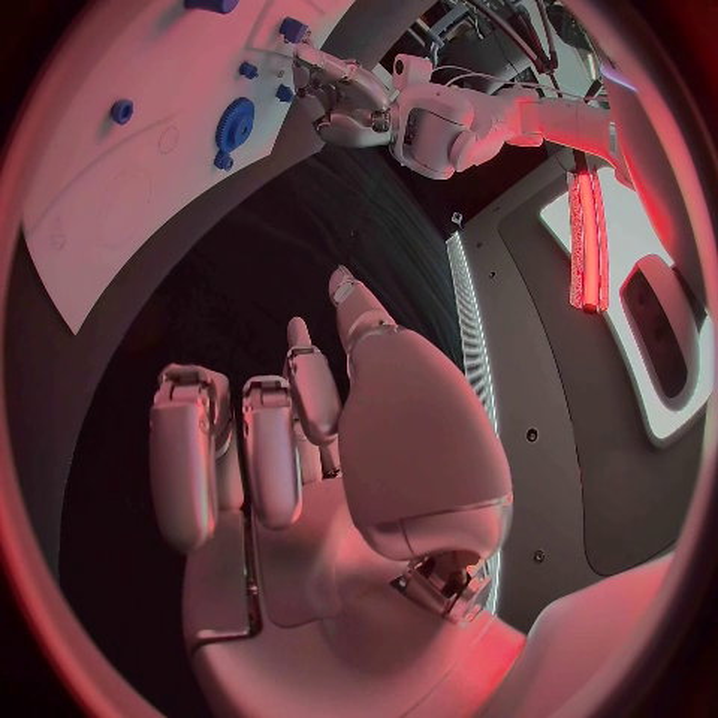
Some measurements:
Looking at point x=465, y=243 and point x=497, y=280, what sits nearer the lens is point x=497, y=280.
In this image, the depth of point x=524, y=274 is roughly 1.49 m.
The distance between the lens and point x=501, y=238 is 1.90 m.
The distance of point x=450, y=235 from point x=524, y=274 is about 1.60 m.
The range from the camera to point x=208, y=166 is 0.17 m.
